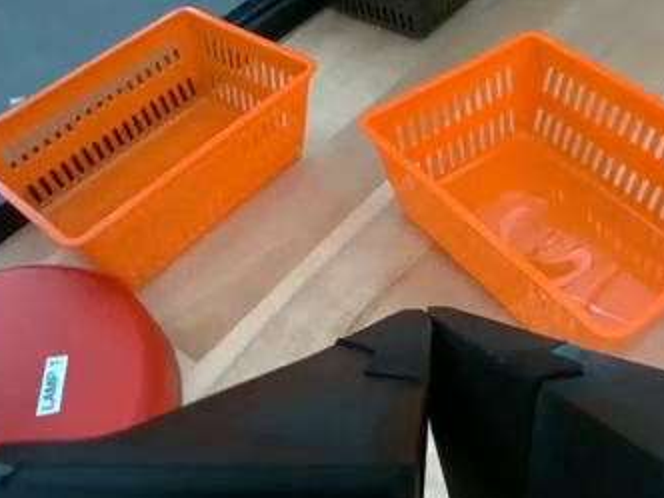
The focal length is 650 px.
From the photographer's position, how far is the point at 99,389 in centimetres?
25.6

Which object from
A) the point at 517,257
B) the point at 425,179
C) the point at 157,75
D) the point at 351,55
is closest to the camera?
the point at 517,257

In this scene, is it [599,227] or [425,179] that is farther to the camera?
[599,227]

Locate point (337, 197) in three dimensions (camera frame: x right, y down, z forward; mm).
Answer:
(3, -28, 344)

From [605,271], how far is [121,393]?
8.43 inches

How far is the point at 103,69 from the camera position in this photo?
0.35 metres

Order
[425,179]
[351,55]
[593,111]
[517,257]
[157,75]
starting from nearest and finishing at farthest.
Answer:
1. [517,257]
2. [425,179]
3. [593,111]
4. [157,75]
5. [351,55]

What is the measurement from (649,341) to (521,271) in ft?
0.26

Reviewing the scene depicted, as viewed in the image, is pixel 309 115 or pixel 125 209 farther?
pixel 309 115

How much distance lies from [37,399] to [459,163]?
225 millimetres

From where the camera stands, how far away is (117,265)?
0.954ft

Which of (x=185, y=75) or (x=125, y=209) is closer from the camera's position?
(x=125, y=209)

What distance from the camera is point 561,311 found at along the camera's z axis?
228 millimetres

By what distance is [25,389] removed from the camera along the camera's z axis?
0.844ft

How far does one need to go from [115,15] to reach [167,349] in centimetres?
208.7

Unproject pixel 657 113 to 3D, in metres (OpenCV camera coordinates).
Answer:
(0.141, -0.059, 0.273)

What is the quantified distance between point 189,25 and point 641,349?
11.43 inches

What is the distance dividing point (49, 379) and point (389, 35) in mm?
302

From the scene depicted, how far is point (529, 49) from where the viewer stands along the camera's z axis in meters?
0.32

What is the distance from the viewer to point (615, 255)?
0.30 m

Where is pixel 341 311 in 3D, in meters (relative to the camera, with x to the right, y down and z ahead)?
(0.004, 0.028, 0.299)

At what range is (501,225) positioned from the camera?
1.037ft

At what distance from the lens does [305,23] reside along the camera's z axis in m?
0.45
